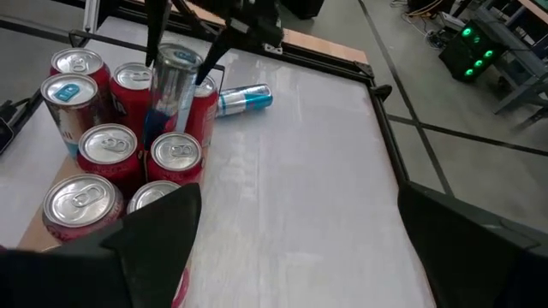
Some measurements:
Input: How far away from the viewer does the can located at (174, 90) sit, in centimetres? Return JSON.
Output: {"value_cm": 31.3}
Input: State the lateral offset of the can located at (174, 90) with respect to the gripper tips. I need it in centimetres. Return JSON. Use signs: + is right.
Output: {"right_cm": -12.0}
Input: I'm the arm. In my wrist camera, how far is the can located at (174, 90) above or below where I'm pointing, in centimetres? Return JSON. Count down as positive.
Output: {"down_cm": -1.2}
